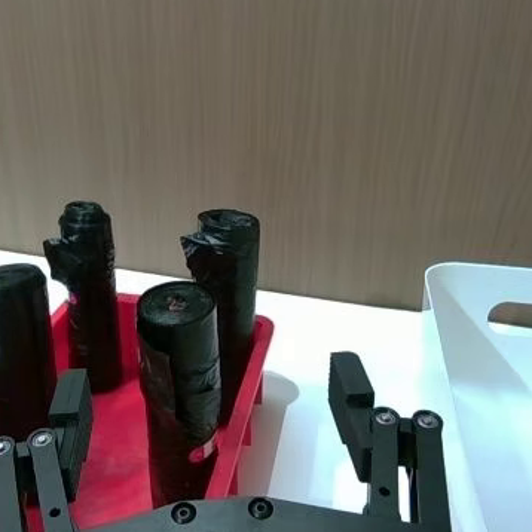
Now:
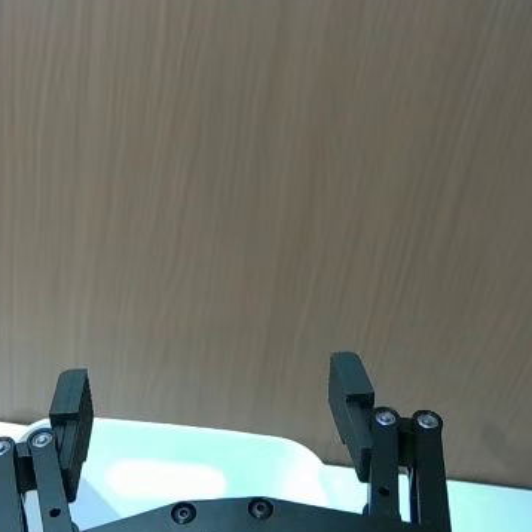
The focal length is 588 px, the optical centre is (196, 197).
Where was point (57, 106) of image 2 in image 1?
[428, 23]
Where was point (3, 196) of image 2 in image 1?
[376, 105]
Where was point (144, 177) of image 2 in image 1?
[504, 76]
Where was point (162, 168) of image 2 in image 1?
[522, 66]
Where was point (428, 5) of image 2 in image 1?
out of view
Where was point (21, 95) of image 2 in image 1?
[398, 18]
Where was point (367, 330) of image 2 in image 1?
out of view
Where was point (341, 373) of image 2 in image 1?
on the gripper
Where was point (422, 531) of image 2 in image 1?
on the gripper
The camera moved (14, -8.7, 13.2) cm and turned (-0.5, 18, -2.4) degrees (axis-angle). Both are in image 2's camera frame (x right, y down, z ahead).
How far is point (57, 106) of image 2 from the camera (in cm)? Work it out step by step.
Same point in image 1: (428, 23)
Lens distortion: small
With the camera's turn undone = (428, 23) rotated by (0.5, -18, 2.4) degrees = (239, 35)
Parallax in x = 239 - 57 = 182 px
Pixels from centre = 239 - 196 = 43 px
Depth = (focal length · move right - pixels from centre · move ahead) / parallax = (588 · 14 - 43 · 13.2) / 182 = (8232 - 567.6) / 182 = 7664.4 / 182 = 42.1 cm
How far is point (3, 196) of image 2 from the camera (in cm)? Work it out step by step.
Same point in image 1: (376, 105)
Lens distortion: small
With the camera's turn undone = (376, 105) rotated by (0.5, -18, 2.4) degrees = (190, 107)
Parallax in x = 190 - 3 = 187 px
Pixels from centre = 190 - 196 = -6 px
Depth = (focal length · move right - pixels from centre · move ahead) / parallax = (588 · 14 - (-6) · 13.2) / 187 = (8232 - (-79.2)) / 187 = 8311.2 / 187 = 44.4 cm
